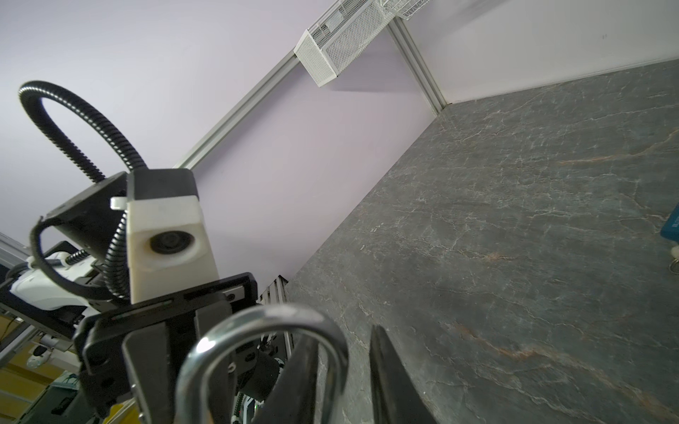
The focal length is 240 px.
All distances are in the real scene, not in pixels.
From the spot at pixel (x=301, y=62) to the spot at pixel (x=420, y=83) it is 37.5 cm.
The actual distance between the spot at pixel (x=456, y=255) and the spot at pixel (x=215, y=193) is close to 58.3 cm.
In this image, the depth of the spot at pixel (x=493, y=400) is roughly 22.8 cm.
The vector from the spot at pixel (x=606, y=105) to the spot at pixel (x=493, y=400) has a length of 42.0 cm.
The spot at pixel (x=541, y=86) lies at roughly 49.3 cm from the camera.
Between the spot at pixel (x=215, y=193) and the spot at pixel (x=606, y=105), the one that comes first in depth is the spot at pixel (x=606, y=105).
